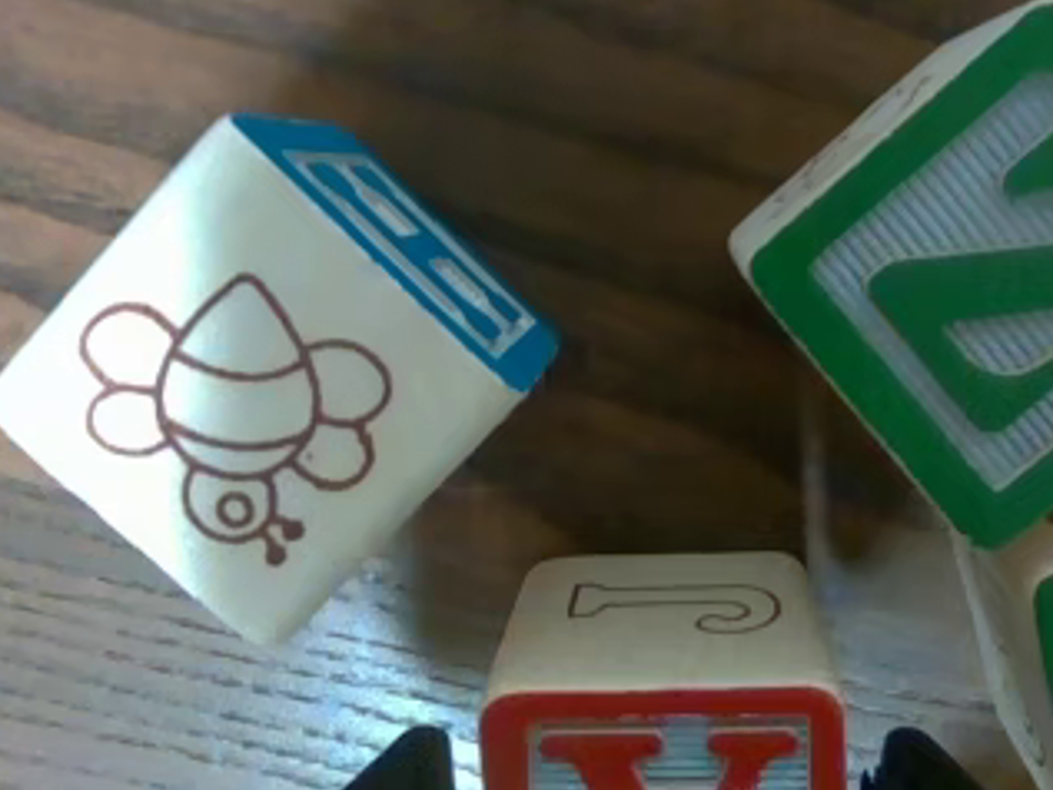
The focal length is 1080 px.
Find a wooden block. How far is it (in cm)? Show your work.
Pixel: (666, 725)
Endpoints: (486, 776), (845, 776)
Size in pixels = 845 - 486 = 359 px
True size ≈ 2.8 cm
Distance from the camera = focal length · true size / size in pixels = 1080 · 2.8 / 359 = 8.4 cm
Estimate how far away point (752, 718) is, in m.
0.084
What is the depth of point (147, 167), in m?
0.106
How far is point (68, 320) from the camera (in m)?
0.079
